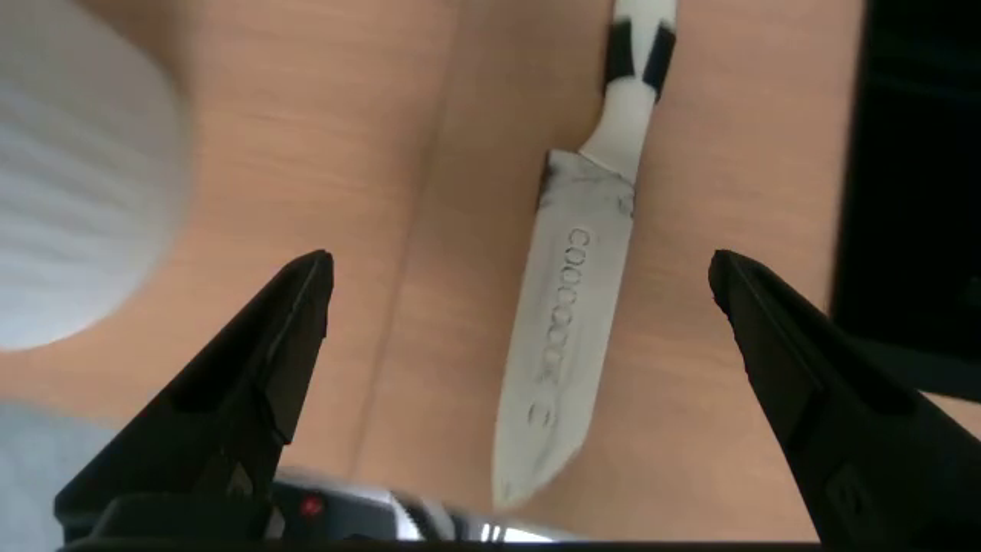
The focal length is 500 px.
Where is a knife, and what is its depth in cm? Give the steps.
Pixel: (575, 307)
Edge pixels: (531, 243), (624, 262)
Size in the image = sqrt((624 - 531)^2 + (262 - 243)^2) = 95 px
Actual size: about 4.6 cm
Distance from the camera = focal length * actual size / size in the image = 500 * 4.6 / 95 = 24.2 cm
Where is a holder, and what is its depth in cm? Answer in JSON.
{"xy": [69, 169], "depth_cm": 19.7}
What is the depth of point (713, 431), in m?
0.243
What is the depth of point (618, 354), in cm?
25.0
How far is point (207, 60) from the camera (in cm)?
28.4
